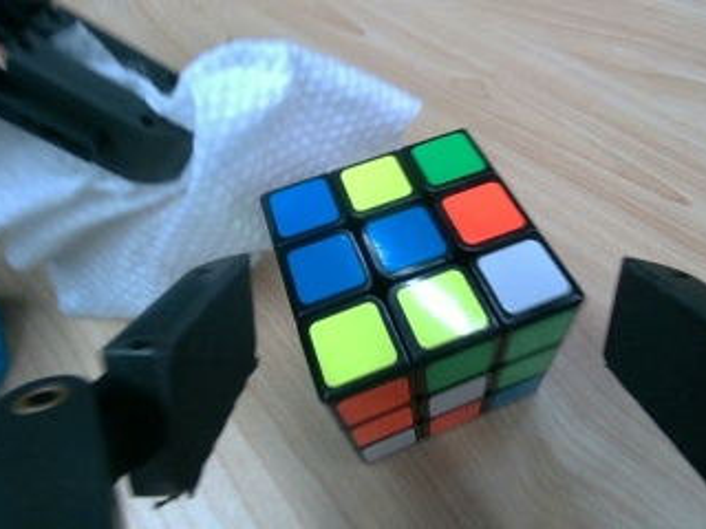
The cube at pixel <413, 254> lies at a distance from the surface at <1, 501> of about 2.8 inches.
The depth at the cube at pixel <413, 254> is 3.8 inches.
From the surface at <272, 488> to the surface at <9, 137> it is 4.5 inches.
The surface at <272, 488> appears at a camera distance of 5.3 inches.
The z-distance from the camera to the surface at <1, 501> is 1.8 inches.
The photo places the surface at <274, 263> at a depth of 7.0 inches.
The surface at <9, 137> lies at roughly 4.9 inches from the camera.
